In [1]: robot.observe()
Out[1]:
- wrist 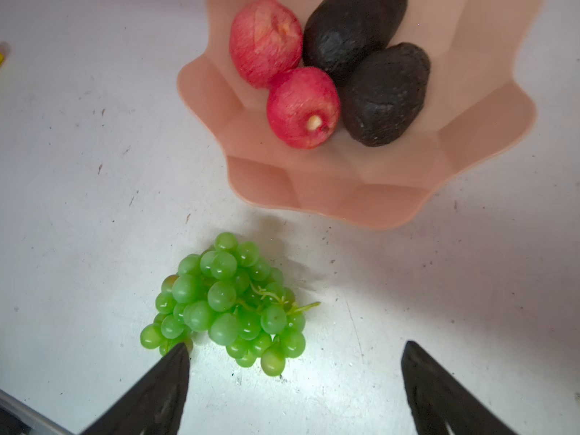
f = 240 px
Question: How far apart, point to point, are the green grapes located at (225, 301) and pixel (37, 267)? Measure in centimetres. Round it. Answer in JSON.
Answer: {"answer_cm": 26}

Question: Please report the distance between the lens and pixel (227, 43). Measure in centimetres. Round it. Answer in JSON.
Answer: {"answer_cm": 21}

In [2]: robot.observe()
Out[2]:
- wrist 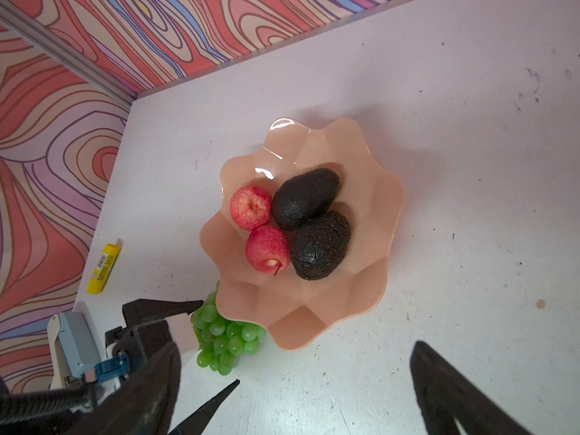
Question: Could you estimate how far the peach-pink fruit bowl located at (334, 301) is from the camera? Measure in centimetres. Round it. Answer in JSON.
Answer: {"answer_cm": 27}

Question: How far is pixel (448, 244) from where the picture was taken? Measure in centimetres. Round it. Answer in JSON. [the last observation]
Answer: {"answer_cm": 26}

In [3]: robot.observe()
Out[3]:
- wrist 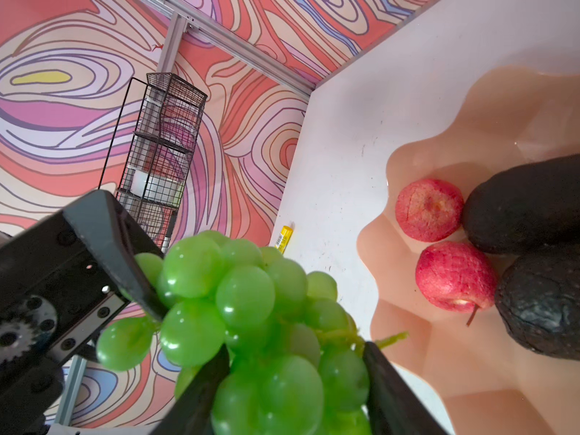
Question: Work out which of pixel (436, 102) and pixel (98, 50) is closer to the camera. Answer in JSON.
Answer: {"answer": "pixel (436, 102)"}

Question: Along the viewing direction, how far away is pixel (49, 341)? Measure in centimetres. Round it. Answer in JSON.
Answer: {"answer_cm": 13}

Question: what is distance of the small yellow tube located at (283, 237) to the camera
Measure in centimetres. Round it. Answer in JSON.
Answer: {"answer_cm": 58}

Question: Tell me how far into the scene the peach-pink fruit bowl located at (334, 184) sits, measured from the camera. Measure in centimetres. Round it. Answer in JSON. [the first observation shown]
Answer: {"answer_cm": 19}

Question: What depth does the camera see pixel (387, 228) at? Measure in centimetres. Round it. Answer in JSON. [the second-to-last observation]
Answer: {"answer_cm": 24}

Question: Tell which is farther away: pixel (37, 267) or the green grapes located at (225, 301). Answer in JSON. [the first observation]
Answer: {"answer": "pixel (37, 267)"}

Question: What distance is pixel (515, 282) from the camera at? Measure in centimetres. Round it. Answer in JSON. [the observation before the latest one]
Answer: {"answer_cm": 23}

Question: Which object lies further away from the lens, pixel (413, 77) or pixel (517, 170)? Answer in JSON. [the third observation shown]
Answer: {"answer": "pixel (413, 77)"}

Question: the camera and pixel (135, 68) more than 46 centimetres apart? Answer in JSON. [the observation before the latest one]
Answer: {"answer": true}

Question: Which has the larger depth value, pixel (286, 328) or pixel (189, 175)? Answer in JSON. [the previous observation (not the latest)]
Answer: {"answer": "pixel (189, 175)"}

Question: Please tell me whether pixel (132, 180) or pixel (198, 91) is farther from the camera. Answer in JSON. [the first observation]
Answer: {"answer": "pixel (132, 180)"}

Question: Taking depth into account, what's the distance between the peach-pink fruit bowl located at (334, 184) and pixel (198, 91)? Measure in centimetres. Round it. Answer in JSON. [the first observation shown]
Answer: {"answer_cm": 13}

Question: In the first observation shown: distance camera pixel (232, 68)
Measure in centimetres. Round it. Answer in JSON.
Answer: {"answer_cm": 22}

